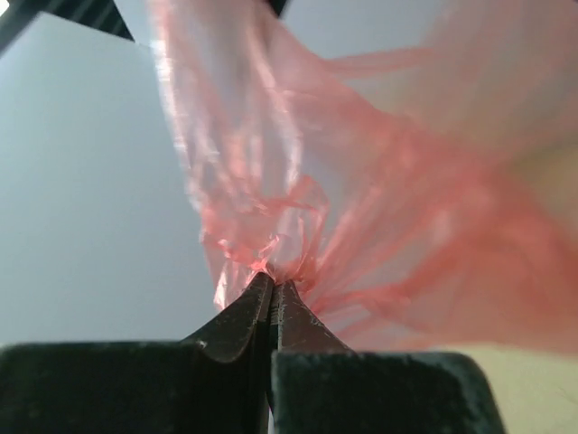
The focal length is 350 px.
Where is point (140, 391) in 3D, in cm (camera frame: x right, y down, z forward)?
(-1.4, 1.5, 3.1)

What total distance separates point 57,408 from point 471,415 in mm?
36

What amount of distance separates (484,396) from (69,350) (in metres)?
0.040

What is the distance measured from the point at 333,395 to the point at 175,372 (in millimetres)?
15

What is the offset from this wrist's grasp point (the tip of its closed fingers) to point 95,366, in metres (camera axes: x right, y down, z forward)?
(-0.010, -0.011, -0.116)

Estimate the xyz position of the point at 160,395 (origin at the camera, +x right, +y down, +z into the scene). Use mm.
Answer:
(-12, 16, 31)

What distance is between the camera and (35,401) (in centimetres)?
3.0

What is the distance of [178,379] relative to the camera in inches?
1.30

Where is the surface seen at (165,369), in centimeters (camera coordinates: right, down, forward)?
(-1.2, 1.4, 3.3)

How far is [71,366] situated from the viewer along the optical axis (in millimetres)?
32

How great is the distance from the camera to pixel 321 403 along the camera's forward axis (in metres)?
0.031

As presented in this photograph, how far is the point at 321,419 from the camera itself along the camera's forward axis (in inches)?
1.18

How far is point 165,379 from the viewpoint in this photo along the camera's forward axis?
0.032 meters

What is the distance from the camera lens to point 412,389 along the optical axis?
32 mm

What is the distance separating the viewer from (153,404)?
0.030 metres

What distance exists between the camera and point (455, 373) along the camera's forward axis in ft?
0.108

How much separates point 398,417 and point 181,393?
2.0 centimetres

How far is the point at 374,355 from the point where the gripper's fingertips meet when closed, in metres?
0.116
